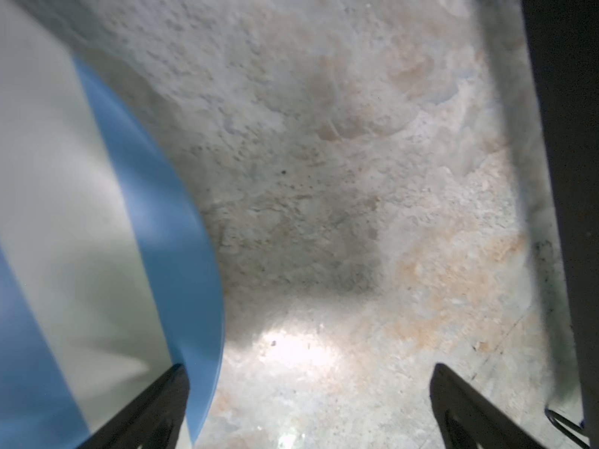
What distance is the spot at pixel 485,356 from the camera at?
It's about 15.3 centimetres away.

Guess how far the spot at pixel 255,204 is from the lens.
About 9.7 centimetres.

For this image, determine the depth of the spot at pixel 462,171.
Roughly 12.3 centimetres.

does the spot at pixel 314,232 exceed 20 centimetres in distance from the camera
No

